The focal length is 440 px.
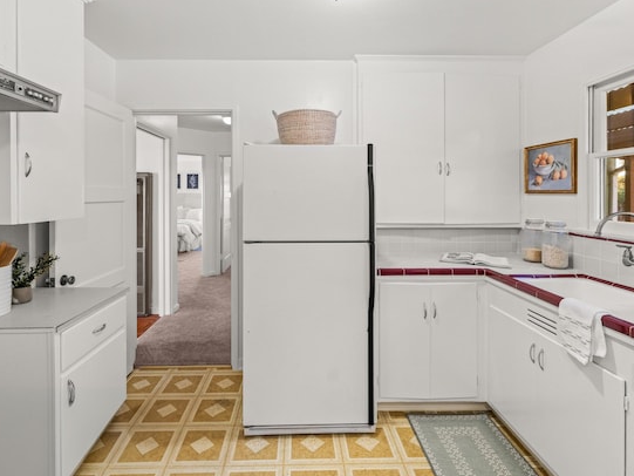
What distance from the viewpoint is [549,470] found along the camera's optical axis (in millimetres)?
2051

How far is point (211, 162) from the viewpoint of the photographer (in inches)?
274

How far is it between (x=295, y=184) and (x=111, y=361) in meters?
1.37

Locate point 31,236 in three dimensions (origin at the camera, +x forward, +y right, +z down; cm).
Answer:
(232, -155, -1)

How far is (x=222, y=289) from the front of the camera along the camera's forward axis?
621 cm

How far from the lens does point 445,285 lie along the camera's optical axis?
2.69 m

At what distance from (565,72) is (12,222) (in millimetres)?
3185

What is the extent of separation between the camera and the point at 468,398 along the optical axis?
2717 millimetres

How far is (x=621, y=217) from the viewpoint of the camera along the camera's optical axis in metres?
2.46

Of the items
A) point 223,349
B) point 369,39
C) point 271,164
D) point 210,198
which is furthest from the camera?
point 210,198

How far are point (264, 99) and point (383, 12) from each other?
115 centimetres

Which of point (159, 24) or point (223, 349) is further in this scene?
point (223, 349)

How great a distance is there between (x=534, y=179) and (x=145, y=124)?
319 cm

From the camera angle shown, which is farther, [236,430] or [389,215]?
[389,215]

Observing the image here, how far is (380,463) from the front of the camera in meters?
2.23

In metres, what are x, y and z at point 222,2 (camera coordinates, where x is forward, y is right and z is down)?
(2.33, -0.51, -1.26)

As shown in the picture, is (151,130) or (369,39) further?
(151,130)

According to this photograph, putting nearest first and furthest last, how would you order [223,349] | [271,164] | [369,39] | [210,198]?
[271,164]
[369,39]
[223,349]
[210,198]

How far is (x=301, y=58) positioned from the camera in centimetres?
322

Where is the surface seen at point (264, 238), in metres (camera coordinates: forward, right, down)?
(2.40, -0.29, 0.00)

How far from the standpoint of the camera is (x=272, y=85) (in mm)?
3281

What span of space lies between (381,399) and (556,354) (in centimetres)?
110

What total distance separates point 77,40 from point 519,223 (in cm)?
307
